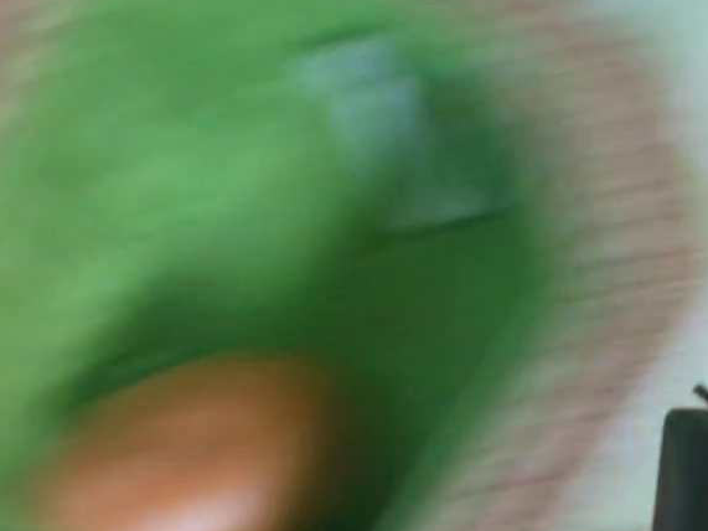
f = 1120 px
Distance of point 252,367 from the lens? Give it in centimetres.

34.6 centimetres

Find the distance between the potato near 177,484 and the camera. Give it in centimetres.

32.2 centimetres

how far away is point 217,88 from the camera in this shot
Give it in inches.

14.0 inches

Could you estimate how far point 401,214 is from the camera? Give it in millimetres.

355 millimetres

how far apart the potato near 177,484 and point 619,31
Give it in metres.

0.187 metres

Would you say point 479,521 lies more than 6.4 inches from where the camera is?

yep

